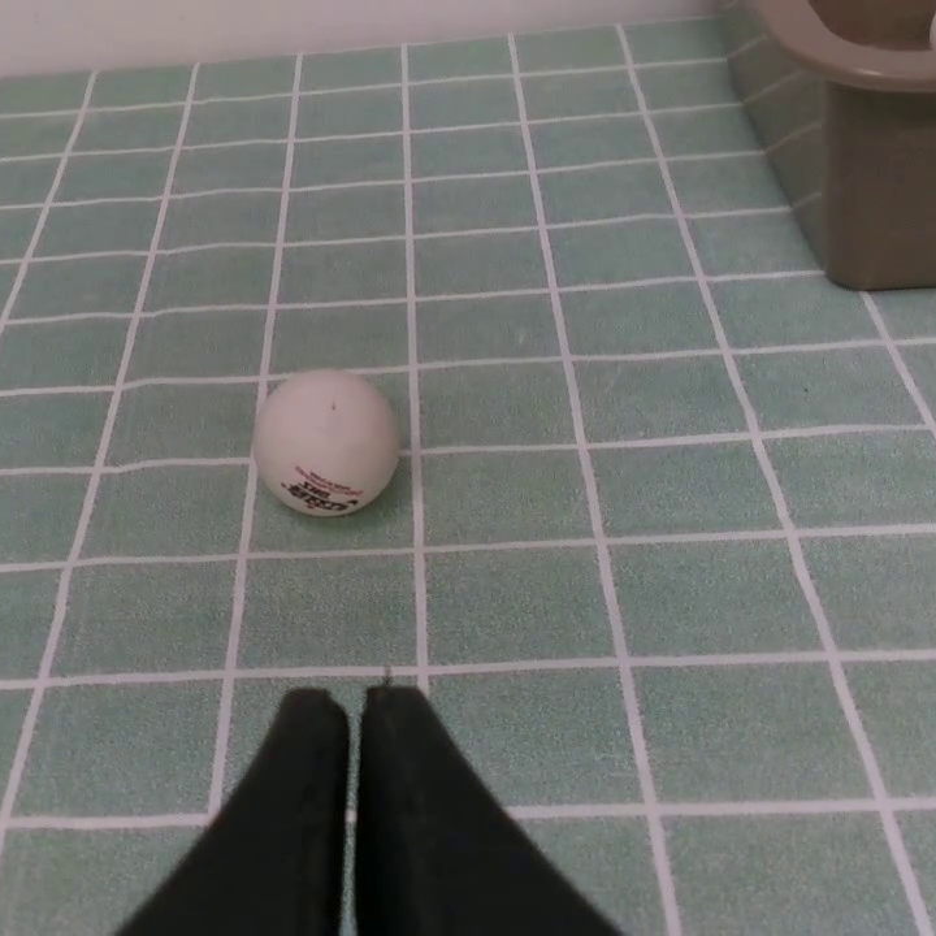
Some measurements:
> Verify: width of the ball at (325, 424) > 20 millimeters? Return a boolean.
true
